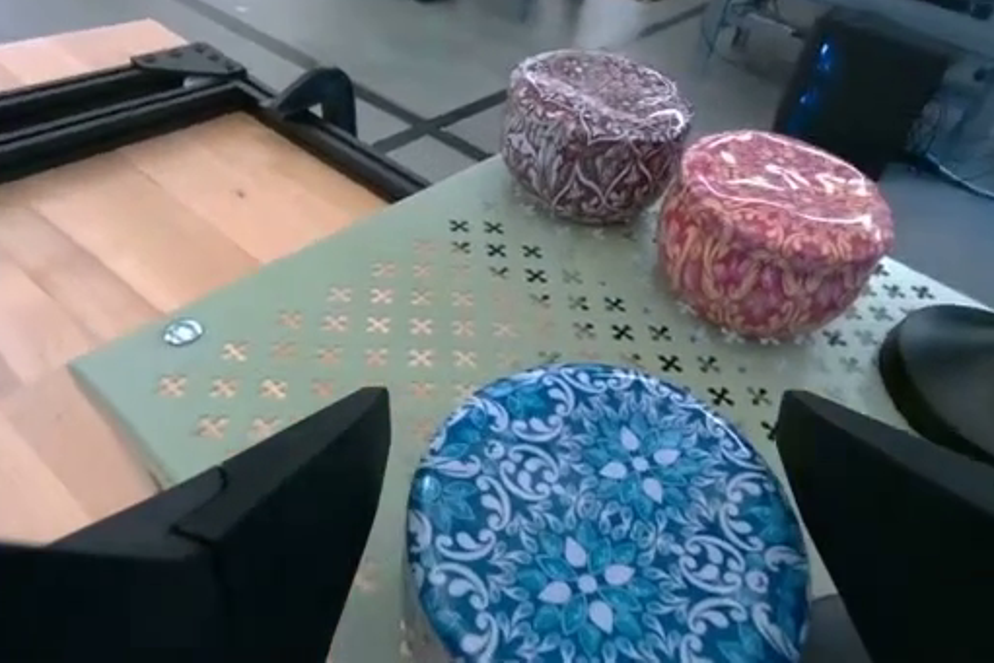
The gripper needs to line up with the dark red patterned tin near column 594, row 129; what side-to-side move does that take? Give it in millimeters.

8 mm to the right.

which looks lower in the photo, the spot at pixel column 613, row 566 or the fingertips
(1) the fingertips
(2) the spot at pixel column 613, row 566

2

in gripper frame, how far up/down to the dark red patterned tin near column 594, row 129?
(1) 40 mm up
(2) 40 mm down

1

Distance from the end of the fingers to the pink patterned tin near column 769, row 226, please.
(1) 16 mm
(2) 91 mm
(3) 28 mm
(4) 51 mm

2

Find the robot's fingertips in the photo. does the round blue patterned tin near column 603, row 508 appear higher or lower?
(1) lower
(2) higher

1

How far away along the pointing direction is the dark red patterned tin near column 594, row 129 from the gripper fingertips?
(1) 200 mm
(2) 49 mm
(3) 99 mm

3

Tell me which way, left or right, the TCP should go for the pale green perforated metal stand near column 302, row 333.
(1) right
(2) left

2

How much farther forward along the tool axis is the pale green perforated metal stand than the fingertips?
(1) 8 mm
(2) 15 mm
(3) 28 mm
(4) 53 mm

4

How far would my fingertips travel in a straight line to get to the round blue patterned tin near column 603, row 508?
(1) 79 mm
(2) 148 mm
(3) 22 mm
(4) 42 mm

3

